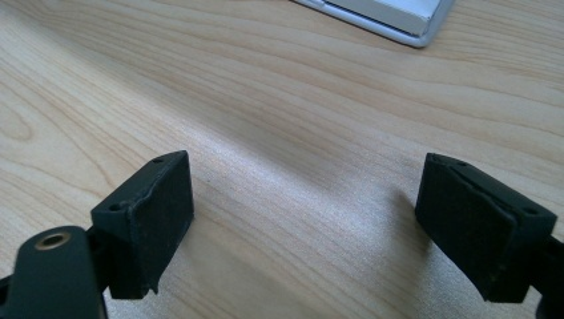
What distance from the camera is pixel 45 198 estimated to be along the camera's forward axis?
4.08 inches

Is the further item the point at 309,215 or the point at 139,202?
the point at 309,215

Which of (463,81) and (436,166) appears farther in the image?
(463,81)

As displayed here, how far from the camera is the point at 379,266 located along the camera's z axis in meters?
0.094

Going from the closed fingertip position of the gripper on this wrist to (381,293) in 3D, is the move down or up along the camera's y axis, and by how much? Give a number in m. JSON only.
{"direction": "down", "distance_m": 0.035}

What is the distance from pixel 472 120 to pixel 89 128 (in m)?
0.159

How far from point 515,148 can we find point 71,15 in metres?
0.217

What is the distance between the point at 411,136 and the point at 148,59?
0.402 feet

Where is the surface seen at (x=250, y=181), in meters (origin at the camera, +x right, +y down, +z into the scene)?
(-0.011, 0.008, 0.108)

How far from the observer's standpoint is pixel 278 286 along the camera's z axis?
0.091m

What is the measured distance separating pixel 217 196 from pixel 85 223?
0.046 m

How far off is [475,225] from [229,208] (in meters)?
0.073

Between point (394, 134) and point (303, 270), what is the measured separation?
0.211 ft

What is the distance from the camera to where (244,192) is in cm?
10.6

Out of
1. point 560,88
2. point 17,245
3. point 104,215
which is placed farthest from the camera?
point 560,88

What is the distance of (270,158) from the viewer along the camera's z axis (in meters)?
0.112

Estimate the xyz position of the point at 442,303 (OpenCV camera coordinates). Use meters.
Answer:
(0.050, 0.045, 0.089)

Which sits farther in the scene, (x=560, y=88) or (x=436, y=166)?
(x=560, y=88)

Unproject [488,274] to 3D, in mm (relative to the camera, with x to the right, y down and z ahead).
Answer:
(47, 26, 64)

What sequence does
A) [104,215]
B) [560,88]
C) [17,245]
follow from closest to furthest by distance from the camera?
[104,215] → [17,245] → [560,88]

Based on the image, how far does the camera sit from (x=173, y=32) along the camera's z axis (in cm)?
14.3

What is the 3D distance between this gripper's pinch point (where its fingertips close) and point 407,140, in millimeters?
44

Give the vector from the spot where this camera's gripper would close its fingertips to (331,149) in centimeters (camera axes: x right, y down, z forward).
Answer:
(1.1, -1.0, 0.1)

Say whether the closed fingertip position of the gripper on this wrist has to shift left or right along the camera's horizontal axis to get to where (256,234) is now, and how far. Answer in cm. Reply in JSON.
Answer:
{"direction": "left", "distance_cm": 1.8}

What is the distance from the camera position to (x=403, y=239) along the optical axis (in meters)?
0.098

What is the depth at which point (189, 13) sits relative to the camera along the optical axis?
0.150 meters

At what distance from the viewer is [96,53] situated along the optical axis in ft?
0.449
